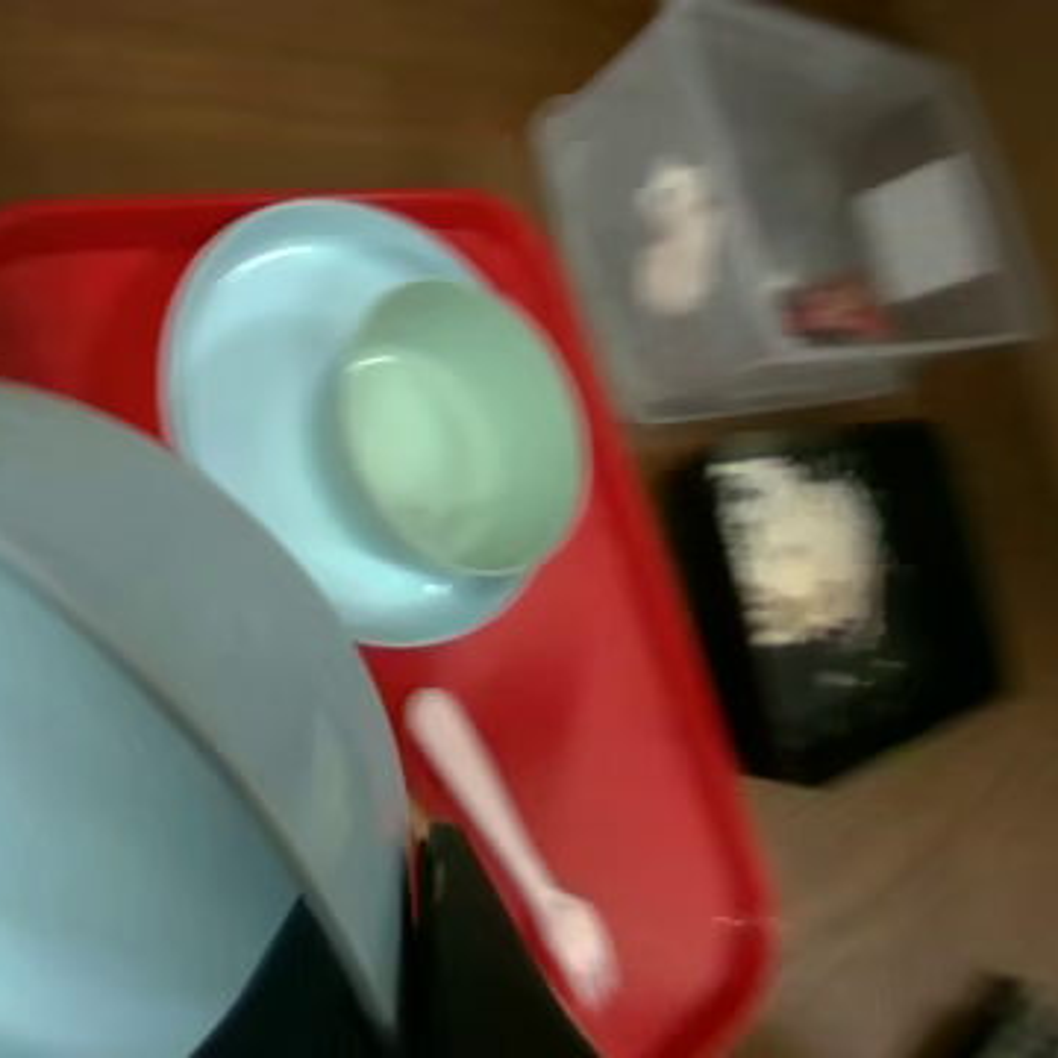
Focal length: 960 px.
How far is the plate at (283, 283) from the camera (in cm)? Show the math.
Physical size ≈ 17.6 cm
Opposite edges: (302, 200), (364, 643)
Size in the image = √((364 − 302)² + (643 − 200)²) = 447 px
Depth = focal length × physical size / size in the image = 960 × 17.6 / 447 = 37.8 cm
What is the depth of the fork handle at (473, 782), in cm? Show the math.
Physical size ≈ 10.0 cm
Opposite edges: (419, 693), (542, 897)
Size in the image = √((542 − 419)² + (897 − 693)²) = 238 px
Depth = focal length × physical size / size in the image = 960 × 10.0 / 238 = 40.3 cm
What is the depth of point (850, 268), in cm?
66.2
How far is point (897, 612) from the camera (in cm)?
61.6
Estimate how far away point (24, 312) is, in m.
0.325
